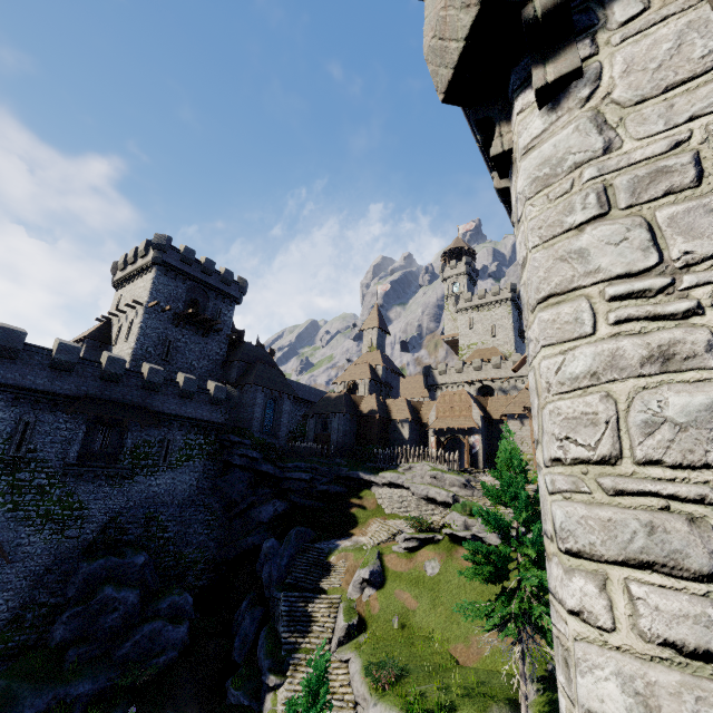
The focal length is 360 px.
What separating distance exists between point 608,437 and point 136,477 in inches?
1298

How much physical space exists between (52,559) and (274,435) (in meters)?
19.7

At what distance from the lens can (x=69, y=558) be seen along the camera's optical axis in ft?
77.7

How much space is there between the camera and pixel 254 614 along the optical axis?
1013 inches

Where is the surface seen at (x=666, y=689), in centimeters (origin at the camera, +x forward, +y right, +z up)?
(153, 133, -142)

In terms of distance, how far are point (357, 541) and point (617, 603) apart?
105 feet

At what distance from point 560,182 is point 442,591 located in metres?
25.8

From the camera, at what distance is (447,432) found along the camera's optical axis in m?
42.6

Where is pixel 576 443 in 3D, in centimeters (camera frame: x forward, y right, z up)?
(205, 127, -50)

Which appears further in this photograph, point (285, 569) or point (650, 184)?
point (285, 569)

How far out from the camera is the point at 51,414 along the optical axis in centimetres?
2408

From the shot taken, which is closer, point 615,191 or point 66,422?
point 615,191

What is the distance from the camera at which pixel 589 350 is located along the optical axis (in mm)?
2107

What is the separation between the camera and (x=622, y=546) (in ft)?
5.80

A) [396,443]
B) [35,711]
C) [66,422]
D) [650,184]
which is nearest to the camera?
[650,184]

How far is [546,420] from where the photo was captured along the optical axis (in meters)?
2.30

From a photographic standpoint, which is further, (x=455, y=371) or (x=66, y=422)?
(x=455, y=371)

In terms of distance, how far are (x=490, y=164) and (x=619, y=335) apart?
10.7 feet

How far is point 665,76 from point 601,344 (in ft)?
5.93

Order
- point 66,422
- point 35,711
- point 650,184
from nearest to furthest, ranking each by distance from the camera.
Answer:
1. point 650,184
2. point 35,711
3. point 66,422

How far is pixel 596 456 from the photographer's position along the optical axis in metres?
1.95

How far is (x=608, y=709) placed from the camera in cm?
167

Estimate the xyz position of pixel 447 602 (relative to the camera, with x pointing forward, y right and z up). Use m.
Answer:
(21.67, 5.52, -14.93)
